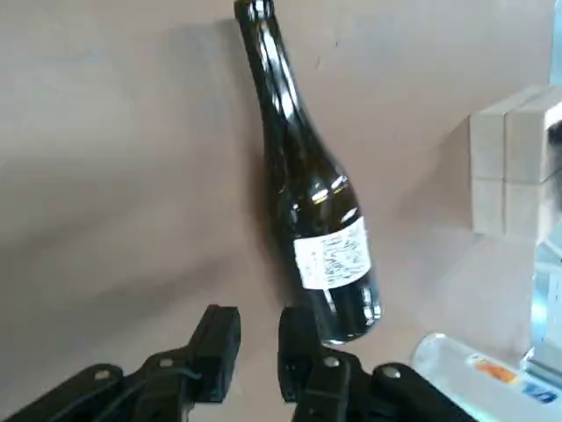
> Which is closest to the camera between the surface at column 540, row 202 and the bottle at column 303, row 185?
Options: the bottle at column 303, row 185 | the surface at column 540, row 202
the bottle at column 303, row 185
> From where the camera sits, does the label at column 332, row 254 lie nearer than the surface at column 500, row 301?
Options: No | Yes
Yes
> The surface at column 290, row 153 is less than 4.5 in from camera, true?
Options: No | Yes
No
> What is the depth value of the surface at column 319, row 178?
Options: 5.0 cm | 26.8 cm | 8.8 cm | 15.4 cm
26.8 cm
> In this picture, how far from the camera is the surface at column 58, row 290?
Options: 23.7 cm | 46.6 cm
23.7 cm
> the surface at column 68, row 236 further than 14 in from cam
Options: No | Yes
No
